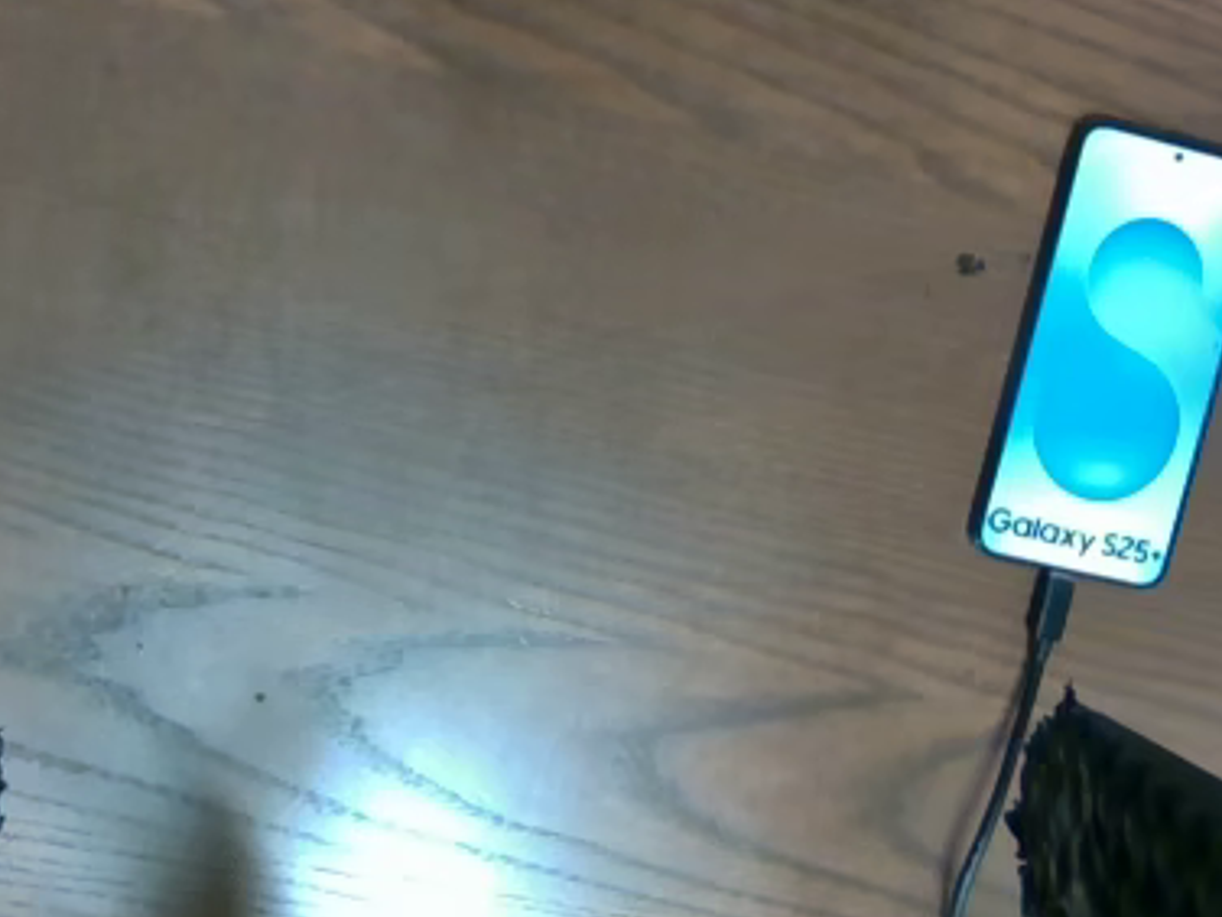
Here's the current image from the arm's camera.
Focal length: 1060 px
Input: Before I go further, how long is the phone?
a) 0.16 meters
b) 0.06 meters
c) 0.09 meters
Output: a
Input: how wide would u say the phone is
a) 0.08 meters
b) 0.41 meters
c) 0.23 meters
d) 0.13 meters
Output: a
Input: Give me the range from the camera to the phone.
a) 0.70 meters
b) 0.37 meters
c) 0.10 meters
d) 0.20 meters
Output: b
